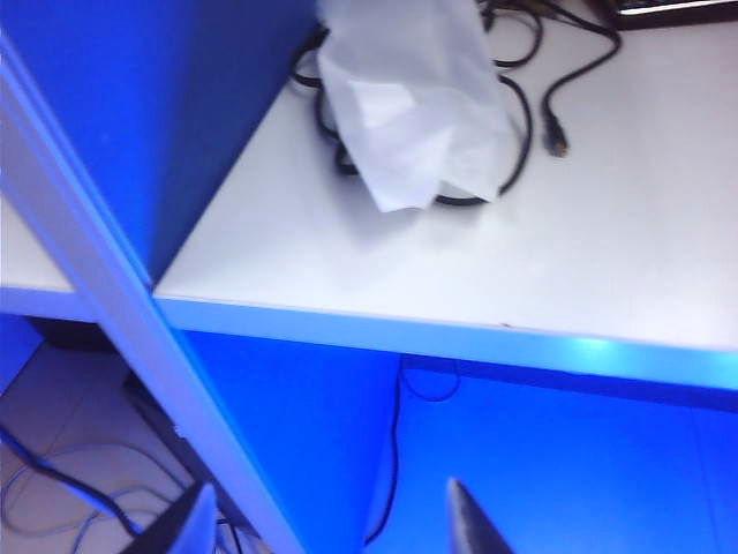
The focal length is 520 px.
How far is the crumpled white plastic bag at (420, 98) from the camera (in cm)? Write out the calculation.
Actual size ≈ 10.1 cm
Edges: (328, 108), (500, 91)
Size in the image = sqrt((500 - 328)^2 + (108 - 91)^2) = 173 px
Distance = focal length * actual size / size in the image = 520 * 10.1 / 173 = 30.4 cm
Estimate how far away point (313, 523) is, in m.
0.510
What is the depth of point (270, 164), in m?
0.326
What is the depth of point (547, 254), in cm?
25.2
